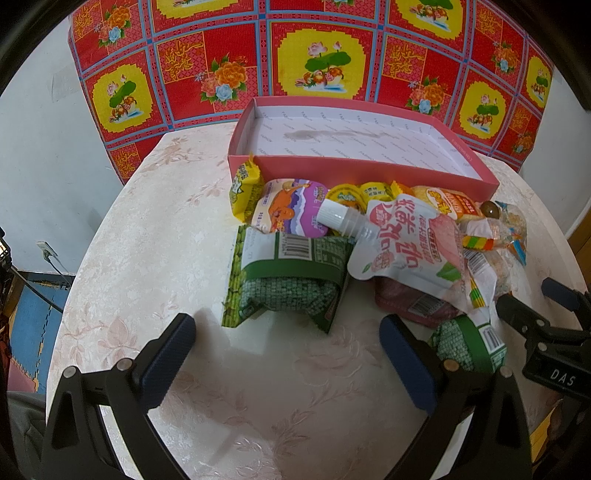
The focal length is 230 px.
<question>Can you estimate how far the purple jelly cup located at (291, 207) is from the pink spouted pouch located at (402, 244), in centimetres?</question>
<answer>approx 7 cm</answer>
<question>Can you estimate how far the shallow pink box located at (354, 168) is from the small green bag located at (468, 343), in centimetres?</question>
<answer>approx 14 cm</answer>
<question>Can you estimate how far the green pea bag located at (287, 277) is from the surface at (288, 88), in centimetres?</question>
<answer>approx 27 cm</answer>
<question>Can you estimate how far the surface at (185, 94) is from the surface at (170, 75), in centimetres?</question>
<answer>approx 4 cm</answer>
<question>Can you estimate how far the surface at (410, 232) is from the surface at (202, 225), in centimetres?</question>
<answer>approx 14 cm</answer>
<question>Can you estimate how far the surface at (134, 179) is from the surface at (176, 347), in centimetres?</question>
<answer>approx 20 cm</answer>
